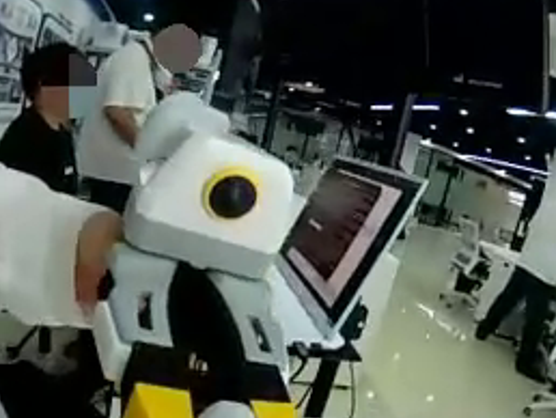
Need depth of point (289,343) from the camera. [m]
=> 0.560 meters
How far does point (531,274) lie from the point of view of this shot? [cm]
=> 333.7 centimeters
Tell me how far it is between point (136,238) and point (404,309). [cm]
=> 408.6 centimeters
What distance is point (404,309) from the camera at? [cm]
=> 401.1 centimeters
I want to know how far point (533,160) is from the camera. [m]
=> 5.717 meters
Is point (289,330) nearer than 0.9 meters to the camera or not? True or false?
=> True
